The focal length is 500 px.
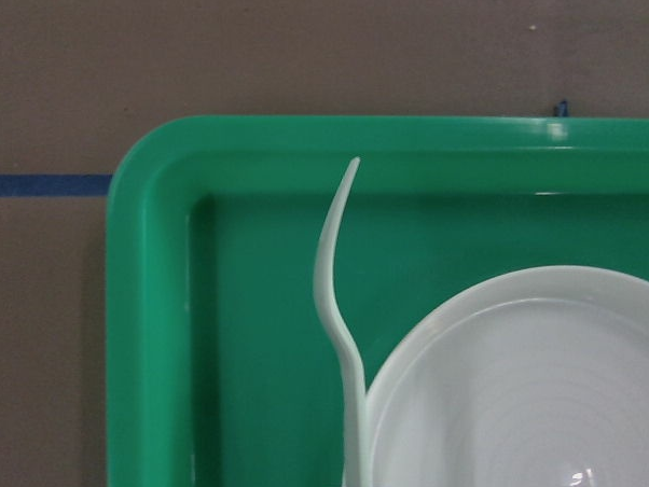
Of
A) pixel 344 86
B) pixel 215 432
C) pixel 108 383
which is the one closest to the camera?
pixel 108 383

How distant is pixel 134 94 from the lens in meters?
0.221

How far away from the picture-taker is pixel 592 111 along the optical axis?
236 millimetres

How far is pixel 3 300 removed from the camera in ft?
0.676

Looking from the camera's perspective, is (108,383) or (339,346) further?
(339,346)

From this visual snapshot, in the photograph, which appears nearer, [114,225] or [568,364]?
[114,225]

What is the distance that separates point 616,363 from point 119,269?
0.684 feet

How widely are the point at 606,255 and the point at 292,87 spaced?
0.526ft

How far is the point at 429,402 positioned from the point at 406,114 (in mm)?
127

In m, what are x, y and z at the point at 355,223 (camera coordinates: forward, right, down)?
(0.219, 0.013, -0.009)

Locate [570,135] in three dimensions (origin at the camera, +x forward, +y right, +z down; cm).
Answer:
(19.8, 9.7, -4.3)

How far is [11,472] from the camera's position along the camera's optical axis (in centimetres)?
19.8

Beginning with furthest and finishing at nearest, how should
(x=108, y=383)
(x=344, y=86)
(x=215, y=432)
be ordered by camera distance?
1. (x=344, y=86)
2. (x=215, y=432)
3. (x=108, y=383)

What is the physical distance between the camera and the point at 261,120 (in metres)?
0.188

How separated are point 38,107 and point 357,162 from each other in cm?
14.0

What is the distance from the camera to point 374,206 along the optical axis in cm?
22.0

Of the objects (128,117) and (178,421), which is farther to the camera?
(128,117)

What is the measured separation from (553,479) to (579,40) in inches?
7.90

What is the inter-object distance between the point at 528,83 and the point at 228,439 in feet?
0.681

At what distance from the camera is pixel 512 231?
224 millimetres

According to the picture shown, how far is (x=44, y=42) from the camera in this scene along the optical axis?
22.0 cm

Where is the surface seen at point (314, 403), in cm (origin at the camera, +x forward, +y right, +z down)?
(20.8, -0.4, 6.7)

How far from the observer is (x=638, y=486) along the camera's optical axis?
0.696ft
